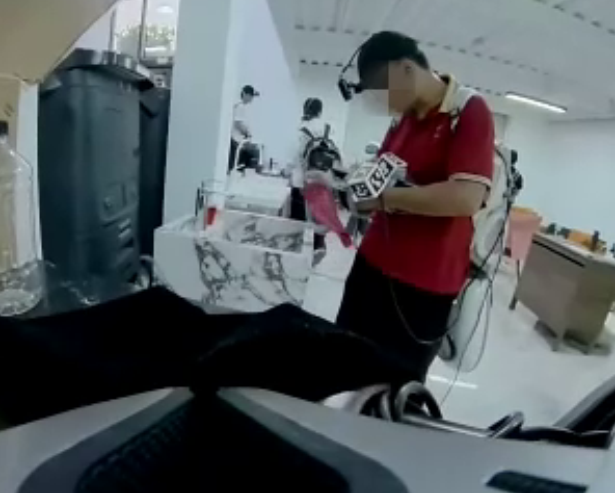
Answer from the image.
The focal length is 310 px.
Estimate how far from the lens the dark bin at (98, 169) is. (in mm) The depth is 827mm.
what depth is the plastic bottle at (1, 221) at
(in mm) Depth: 230mm.
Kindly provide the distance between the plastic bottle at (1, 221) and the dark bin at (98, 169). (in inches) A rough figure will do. Around 28in, point to point.
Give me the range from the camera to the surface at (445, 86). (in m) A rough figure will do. The depth is 0.88m.
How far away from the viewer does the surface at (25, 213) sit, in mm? Estimated at 257mm.
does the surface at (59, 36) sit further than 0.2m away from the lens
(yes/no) yes
